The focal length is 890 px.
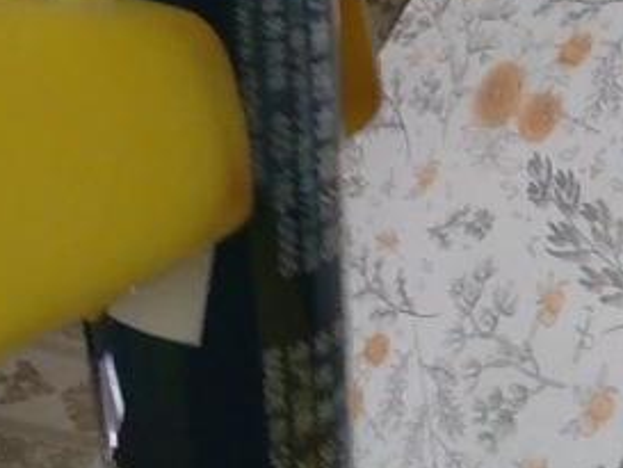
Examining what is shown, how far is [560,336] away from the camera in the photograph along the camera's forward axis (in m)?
0.412

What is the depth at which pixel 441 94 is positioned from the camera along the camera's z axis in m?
0.547

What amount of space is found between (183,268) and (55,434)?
31.09 inches

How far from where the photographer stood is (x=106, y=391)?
0.079 m

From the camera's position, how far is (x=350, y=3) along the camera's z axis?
3.29 inches

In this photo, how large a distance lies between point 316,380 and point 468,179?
17.08 inches

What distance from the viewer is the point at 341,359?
8.1 centimetres

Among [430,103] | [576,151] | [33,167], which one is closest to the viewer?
[33,167]

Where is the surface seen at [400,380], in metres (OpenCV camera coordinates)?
(0.050, 0.081, 0.501)

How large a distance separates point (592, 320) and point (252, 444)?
1.143ft

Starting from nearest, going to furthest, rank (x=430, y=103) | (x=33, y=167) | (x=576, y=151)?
(x=33, y=167)
(x=576, y=151)
(x=430, y=103)

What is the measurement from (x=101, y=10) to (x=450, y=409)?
42.3cm

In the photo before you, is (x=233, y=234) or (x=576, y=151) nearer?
(x=233, y=234)

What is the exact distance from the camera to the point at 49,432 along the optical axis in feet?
2.639

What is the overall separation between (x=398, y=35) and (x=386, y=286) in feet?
0.606

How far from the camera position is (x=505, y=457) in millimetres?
419

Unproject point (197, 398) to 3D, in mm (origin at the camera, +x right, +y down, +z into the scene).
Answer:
(-9, 14, 75)

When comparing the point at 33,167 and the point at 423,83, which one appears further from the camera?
the point at 423,83

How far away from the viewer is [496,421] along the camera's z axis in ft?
1.414

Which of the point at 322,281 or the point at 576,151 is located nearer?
the point at 322,281

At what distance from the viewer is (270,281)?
0.237ft

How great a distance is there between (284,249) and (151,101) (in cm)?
1.8

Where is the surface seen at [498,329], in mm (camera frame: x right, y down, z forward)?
(94, 48, 448)
